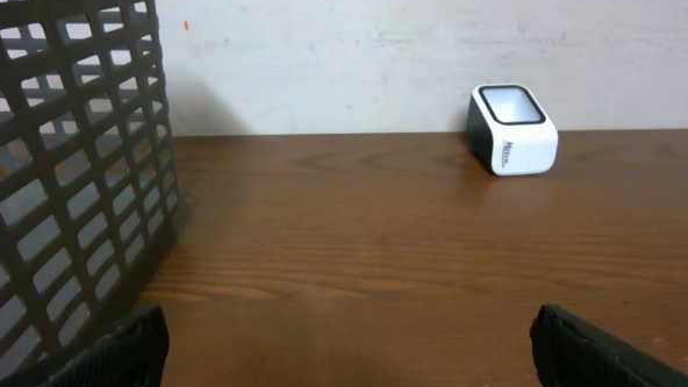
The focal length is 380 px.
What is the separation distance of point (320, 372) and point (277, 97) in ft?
1.410

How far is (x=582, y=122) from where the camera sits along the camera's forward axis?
24.48 inches

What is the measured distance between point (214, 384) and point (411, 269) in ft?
0.619

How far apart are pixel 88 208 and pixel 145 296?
4.70 inches

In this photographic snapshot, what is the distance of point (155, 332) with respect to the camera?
9.0cm

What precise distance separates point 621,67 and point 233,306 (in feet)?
2.130

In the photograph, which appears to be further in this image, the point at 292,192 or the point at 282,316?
the point at 292,192

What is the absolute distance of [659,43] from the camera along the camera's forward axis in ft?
1.830

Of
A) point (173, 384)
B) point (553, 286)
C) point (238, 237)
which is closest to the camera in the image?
point (173, 384)

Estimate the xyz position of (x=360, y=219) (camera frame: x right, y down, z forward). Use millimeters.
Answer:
(19, 28, 419)

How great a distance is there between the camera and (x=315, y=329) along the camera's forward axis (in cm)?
29.6

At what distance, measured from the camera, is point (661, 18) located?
53.9 centimetres

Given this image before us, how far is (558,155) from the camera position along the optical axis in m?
0.548

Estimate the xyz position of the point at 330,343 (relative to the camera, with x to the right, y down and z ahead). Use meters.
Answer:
(-0.010, 0.113, 0.284)

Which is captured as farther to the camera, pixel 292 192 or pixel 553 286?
pixel 292 192

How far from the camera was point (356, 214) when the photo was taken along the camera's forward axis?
426 mm

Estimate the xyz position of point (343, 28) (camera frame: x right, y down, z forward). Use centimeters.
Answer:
(-0.1, -23.3, 53.2)

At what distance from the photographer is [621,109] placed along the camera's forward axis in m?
0.611

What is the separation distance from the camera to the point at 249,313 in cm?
31.0

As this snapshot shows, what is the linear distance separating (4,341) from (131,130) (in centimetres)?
16.7

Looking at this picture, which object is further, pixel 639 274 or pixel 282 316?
pixel 639 274

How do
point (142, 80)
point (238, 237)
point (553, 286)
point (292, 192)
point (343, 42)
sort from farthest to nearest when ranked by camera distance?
point (343, 42), point (292, 192), point (238, 237), point (553, 286), point (142, 80)

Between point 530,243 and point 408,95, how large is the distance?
30.4 centimetres
